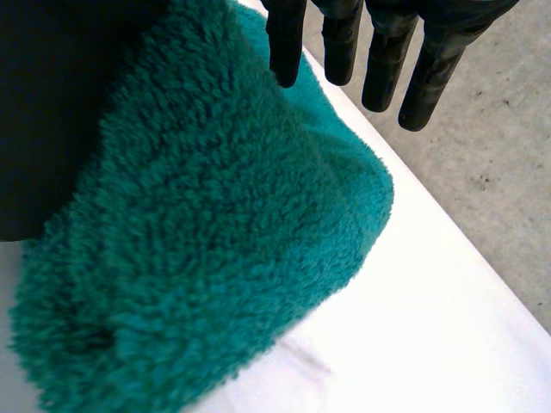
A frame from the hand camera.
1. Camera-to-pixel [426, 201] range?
Maybe 50 cm.
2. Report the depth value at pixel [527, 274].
Estimated at 50 cm.
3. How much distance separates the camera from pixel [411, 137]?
Around 58 cm.
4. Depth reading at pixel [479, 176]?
53 cm.
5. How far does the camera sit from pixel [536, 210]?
It's about 49 cm away.
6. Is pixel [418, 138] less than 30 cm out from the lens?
No
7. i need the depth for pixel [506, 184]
Maybe 51 cm.
